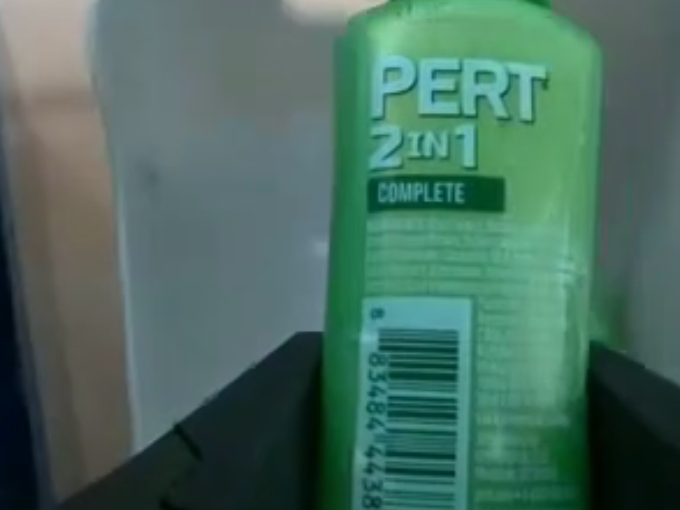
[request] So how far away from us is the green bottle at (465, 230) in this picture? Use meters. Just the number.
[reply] 0.085
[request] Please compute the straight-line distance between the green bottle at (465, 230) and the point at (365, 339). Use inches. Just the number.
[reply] 0.7
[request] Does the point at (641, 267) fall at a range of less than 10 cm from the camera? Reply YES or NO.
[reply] NO
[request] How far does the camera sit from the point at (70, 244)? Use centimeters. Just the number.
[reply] 20.6
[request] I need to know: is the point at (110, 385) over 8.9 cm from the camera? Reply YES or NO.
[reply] YES
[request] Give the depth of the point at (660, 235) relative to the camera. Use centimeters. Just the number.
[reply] 19.3
